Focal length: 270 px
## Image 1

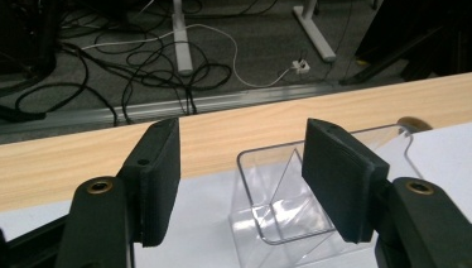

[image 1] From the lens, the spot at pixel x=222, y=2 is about 1.69 meters away.
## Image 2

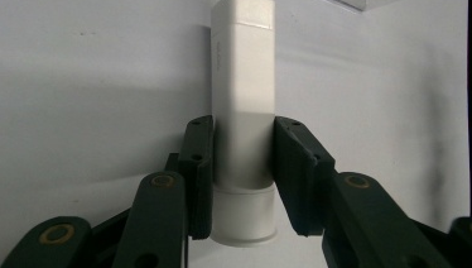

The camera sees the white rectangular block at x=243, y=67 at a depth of 0.09 meters.
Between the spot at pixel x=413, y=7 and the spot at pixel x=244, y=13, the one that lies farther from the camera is the spot at pixel x=413, y=7.
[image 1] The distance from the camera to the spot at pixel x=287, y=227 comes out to 0.25 meters.
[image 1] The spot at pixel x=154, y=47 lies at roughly 1.37 meters from the camera.
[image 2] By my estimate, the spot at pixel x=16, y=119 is 0.08 meters from the camera.
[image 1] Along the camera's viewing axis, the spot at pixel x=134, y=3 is 1.59 meters out.
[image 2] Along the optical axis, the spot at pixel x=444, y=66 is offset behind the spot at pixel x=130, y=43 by 0.26 meters.
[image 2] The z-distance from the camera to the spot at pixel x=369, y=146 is 0.22 meters.
